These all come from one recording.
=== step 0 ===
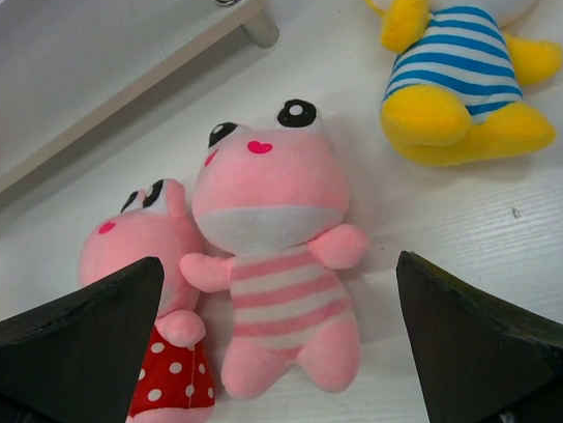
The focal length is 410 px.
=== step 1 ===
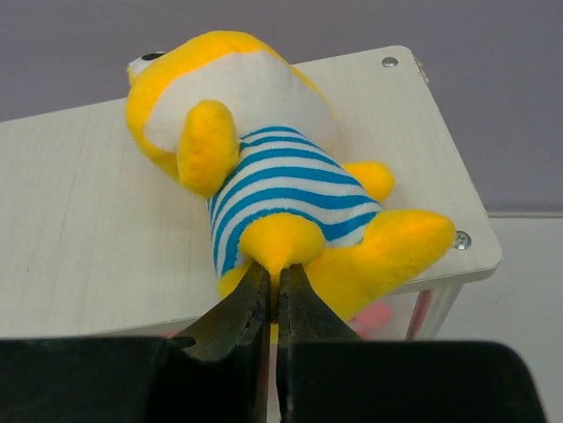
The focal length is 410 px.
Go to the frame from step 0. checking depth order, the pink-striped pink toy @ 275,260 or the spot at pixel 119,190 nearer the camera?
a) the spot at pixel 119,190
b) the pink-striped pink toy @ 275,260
b
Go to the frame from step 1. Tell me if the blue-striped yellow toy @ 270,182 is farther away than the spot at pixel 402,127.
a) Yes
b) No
b
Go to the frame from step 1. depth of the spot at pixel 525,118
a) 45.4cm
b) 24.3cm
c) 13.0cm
a
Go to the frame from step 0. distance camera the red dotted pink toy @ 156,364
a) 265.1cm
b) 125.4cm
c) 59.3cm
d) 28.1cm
d
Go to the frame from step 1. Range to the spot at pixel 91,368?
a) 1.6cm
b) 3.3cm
b
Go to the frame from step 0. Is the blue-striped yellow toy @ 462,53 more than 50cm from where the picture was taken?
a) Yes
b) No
b
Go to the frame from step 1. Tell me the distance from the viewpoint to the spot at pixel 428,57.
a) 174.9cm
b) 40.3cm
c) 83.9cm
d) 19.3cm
b
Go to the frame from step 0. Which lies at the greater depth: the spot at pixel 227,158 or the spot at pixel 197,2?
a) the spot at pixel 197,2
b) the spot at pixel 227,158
a
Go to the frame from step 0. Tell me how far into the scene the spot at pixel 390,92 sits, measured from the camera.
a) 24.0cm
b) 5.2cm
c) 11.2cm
a
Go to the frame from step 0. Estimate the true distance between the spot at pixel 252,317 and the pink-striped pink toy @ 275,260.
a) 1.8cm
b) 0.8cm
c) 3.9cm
c
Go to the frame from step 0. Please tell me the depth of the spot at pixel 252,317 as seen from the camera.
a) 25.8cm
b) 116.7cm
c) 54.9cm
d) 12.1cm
a
